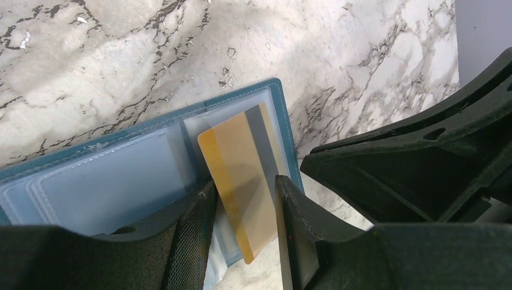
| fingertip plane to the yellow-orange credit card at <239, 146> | 1.5 centimeters |
